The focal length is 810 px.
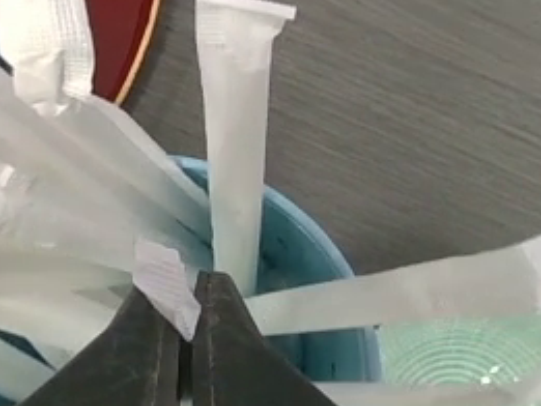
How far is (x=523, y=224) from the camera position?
13.68 inches

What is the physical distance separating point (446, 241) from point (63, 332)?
23.0cm

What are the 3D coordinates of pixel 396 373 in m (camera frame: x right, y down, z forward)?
(0.046, 0.063, 0.303)

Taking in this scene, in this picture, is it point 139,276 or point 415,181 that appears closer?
point 139,276

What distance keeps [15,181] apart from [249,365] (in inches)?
2.08

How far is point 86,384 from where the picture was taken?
0.290 ft

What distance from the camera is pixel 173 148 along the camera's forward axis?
34.0cm

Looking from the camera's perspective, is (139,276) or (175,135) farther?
(175,135)

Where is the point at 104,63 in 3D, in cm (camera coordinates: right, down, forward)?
(-6.7, -5.7, 32.3)

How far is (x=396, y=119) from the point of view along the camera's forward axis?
0.349 metres

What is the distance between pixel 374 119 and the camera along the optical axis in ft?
1.143

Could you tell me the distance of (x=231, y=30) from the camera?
0.129m

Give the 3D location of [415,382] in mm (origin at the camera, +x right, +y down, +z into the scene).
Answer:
(53, 66, 305)

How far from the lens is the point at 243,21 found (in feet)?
0.423

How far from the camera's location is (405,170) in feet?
1.137

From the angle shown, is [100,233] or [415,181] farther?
[415,181]

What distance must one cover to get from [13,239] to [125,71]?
0.198 meters

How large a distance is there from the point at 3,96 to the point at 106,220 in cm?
3.1

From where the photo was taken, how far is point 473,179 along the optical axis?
34.8cm

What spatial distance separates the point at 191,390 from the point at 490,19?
302 mm
